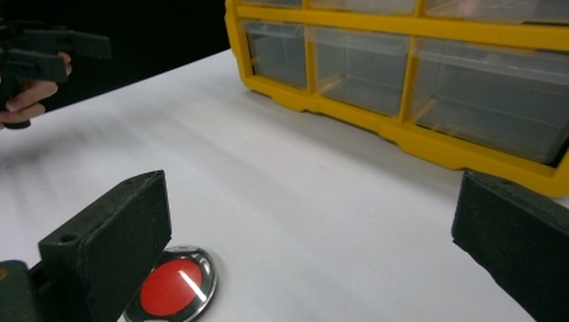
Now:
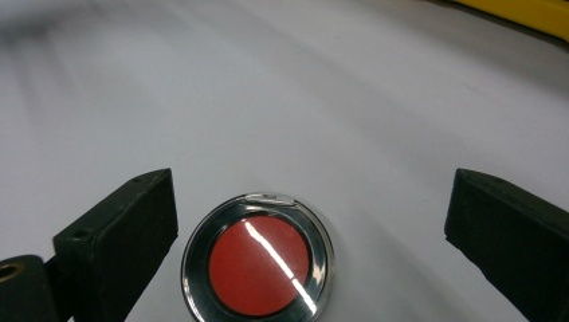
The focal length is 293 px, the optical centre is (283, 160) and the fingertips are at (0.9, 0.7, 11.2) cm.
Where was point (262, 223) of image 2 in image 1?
[176, 264]
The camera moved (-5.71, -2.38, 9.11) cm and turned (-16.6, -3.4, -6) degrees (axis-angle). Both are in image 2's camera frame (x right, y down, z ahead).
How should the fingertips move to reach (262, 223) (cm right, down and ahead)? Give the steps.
In image 1: (176, 264)
Lens distortion: small
Corrected for the turn = (176, 264) rotated by (16.6, 3.4, 6) degrees = (195, 164)
Shift in x = 195 - 262 = -67 px
Pixels from centre = 195 - 283 = -88 px
Depth = (focal length · move right - pixels from centre · move ahead) / shift = (293 · (-5.71) - (-88) · 9.11) / (-67) = (-1673.03 - (-801.68)) / (-67) = -871.35 / (-67) = 13.0 cm
Right of the camera = (x - centre x) · depth / focal length = (262 - 283) · 13.0 / 293 = -0.9 cm
Down from the camera = (y - centre y) · depth / focal length = (223 - 160) · 13.0 / 293 = 2.8 cm
From the fingertips = (right, down, depth) - fingertips = (-0.9, 2.8, 13.0) - (0.9, 0.7, 11.2) = (-1.8, 2.1, 1.8) cm
Between the fingers? no
